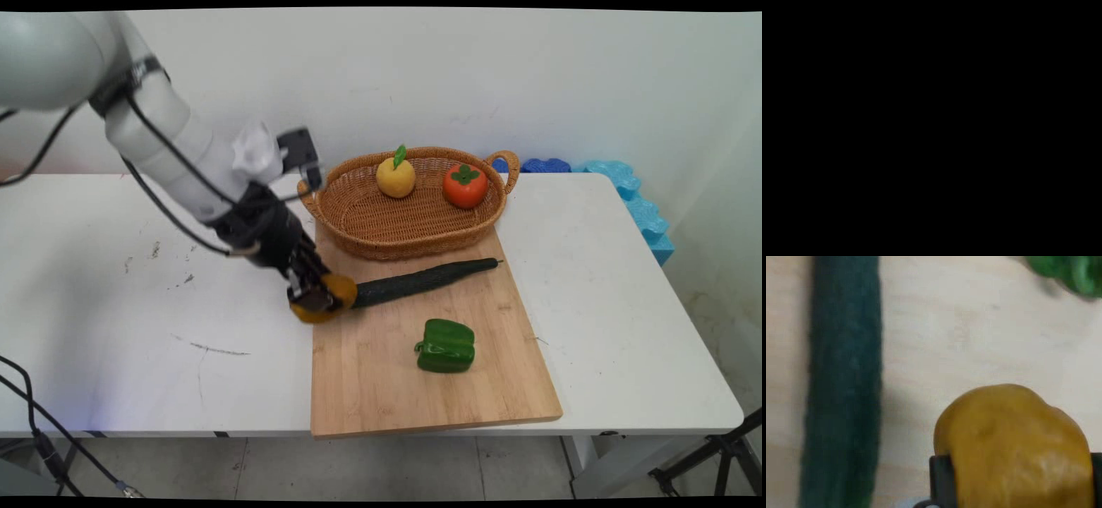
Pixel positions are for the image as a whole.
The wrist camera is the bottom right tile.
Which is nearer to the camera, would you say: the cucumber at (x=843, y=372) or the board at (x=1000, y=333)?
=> cucumber
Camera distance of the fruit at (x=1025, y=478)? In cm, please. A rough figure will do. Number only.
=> 17
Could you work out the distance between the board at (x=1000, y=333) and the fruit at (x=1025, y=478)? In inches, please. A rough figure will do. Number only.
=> 7
